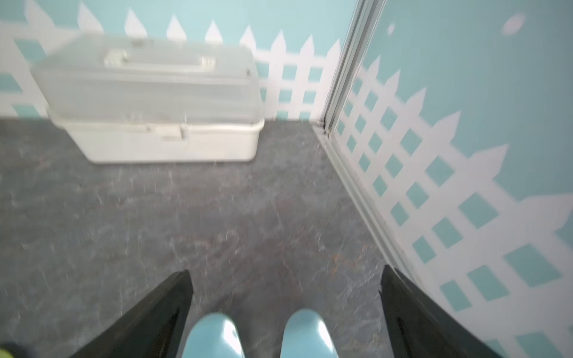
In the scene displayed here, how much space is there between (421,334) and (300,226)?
223 millimetres

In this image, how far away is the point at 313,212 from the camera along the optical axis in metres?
0.310

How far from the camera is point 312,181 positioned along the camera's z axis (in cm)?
35.6

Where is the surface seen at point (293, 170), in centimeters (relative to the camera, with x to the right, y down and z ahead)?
(2.0, -0.6, 36.5)

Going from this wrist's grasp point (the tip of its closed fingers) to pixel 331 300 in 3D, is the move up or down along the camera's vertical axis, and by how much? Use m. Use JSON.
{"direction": "down", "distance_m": 0.086}

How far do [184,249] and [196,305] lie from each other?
6.2 centimetres

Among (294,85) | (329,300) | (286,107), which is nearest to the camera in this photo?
(329,300)

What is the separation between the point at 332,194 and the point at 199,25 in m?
0.356

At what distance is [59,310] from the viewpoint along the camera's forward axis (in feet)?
0.616

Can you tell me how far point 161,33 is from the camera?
0.342 metres

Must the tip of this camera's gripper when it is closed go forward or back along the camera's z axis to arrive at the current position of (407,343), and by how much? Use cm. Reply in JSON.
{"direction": "back", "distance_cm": 1.7}

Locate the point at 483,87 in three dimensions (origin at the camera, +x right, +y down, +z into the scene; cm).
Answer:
(22.9, -9.2, 22.8)

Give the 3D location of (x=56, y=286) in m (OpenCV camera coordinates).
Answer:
(-0.224, 0.105, 0.199)

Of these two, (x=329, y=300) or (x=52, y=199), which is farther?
(x=52, y=199)

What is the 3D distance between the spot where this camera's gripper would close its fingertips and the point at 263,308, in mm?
148

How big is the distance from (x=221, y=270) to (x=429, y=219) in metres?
0.300

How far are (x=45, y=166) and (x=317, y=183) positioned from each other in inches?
16.00

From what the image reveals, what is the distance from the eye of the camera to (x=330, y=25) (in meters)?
0.395

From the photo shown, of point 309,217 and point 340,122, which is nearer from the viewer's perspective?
point 309,217

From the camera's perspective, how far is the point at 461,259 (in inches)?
10.27

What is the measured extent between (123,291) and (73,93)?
22.0cm

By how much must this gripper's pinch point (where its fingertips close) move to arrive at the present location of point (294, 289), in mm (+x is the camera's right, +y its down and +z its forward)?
(13, 75, 138)

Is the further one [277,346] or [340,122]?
[340,122]

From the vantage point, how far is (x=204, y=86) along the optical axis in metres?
0.261

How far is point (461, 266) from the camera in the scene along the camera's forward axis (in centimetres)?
26.1

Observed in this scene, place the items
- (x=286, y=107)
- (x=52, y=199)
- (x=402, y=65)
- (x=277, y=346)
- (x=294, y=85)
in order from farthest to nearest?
1. (x=286, y=107)
2. (x=294, y=85)
3. (x=402, y=65)
4. (x=52, y=199)
5. (x=277, y=346)

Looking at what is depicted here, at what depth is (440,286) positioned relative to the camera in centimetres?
28.9
